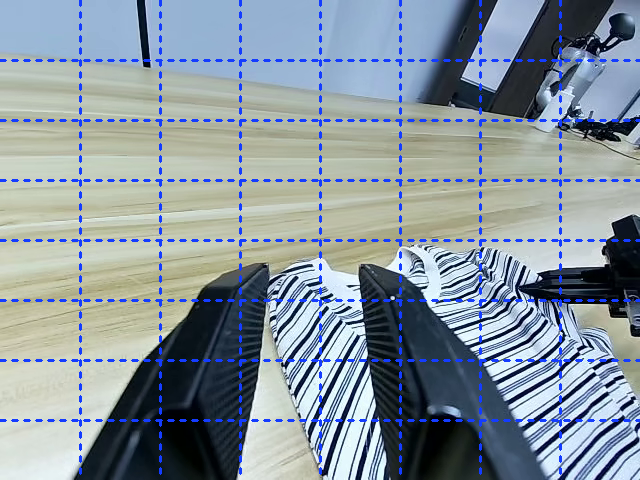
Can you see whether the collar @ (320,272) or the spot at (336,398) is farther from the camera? collar @ (320,272)
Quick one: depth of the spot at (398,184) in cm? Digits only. 52.6
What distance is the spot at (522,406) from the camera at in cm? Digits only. 24.1
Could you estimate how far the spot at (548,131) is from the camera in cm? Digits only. 135.2
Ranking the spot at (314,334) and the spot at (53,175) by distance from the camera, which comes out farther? spot at (53,175)
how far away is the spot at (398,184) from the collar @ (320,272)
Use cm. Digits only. 30.6
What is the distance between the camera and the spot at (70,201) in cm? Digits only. 30.0
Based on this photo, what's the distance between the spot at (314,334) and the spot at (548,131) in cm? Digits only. 162.7
